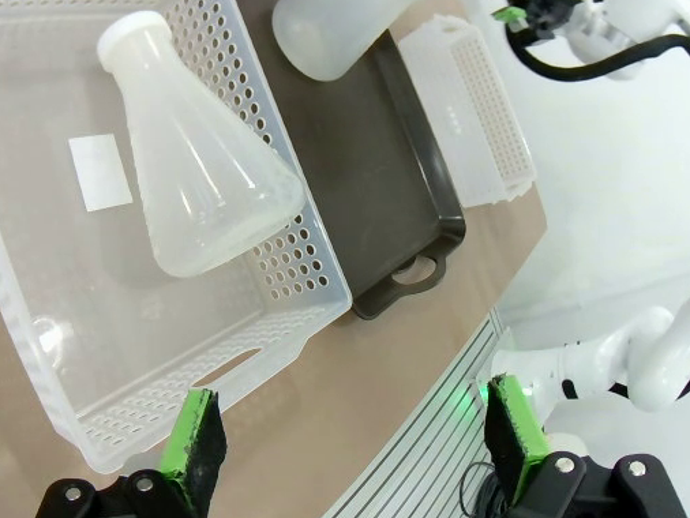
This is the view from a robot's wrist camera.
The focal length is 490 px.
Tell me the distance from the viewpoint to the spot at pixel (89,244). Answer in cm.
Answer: 28.0
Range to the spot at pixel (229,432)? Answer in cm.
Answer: 33.2
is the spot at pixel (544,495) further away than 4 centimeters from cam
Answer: Yes
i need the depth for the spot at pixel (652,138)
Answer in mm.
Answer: 1319
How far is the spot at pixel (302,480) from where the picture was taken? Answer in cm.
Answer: 37.4
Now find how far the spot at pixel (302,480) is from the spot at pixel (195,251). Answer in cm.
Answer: 21.6
